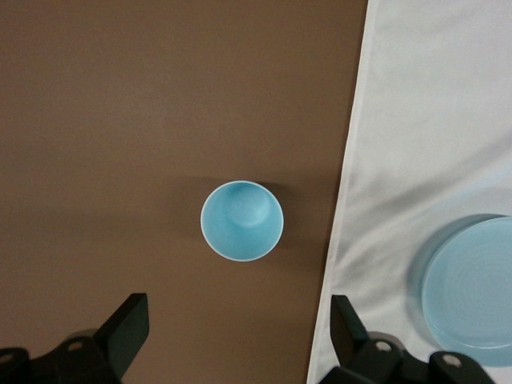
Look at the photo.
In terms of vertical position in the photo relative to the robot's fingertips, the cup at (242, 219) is further up.
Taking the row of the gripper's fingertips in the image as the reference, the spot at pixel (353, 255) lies above it.
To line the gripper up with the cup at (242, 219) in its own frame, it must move 16 millimetres up.
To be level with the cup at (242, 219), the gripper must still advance 206 millimetres.
